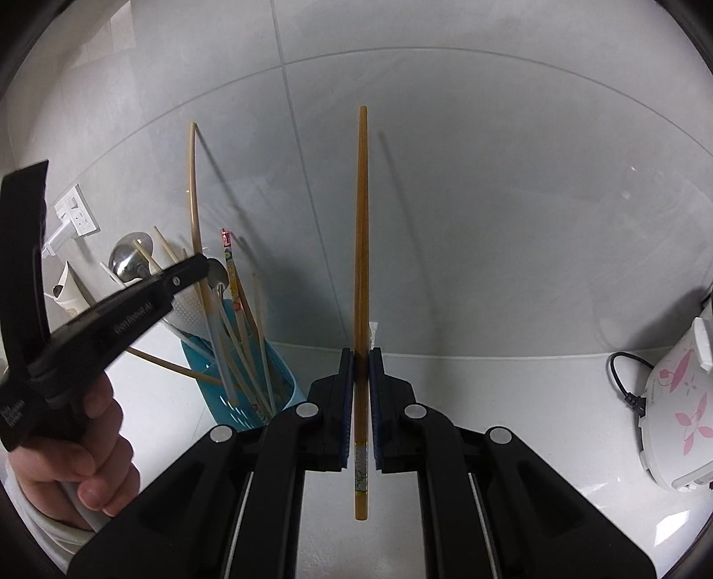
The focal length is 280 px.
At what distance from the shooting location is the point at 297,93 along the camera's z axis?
148 mm

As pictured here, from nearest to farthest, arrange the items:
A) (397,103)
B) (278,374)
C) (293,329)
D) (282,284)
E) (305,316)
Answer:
(397,103) < (278,374) < (282,284) < (305,316) < (293,329)

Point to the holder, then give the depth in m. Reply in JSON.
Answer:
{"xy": [278, 383], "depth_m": 0.255}

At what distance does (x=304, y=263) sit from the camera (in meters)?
0.27

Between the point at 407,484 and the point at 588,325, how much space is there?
0.957 feet

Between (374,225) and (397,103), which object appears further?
(374,225)

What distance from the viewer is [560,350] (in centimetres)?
30.5

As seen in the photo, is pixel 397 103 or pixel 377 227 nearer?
pixel 397 103

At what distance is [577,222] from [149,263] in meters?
0.40

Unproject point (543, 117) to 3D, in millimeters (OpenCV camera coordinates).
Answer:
(121, -117, 128)

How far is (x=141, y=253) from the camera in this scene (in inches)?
8.31

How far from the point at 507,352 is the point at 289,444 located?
1.112 ft

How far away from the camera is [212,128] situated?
0.555 ft

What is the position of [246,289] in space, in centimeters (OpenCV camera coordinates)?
(-14.1, -0.1, 30.9)

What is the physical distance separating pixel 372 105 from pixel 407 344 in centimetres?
27.4

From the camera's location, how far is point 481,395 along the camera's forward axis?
306 millimetres

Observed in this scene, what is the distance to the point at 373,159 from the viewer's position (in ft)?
0.59

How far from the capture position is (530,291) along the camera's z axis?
0.796ft

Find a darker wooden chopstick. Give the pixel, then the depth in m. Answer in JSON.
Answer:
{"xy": [361, 222], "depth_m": 0.134}
